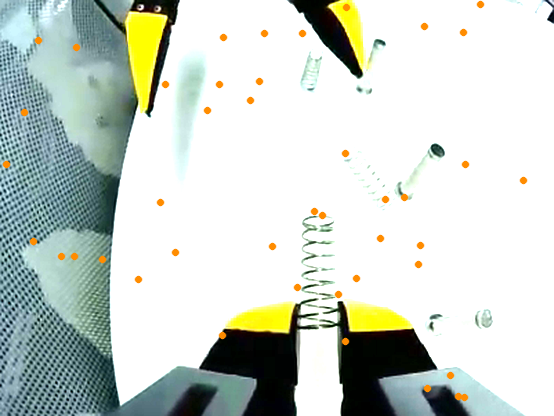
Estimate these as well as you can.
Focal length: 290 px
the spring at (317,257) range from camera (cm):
18.8
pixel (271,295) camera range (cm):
17.8
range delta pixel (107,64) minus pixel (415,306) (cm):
6.7
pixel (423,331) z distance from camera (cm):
16.6
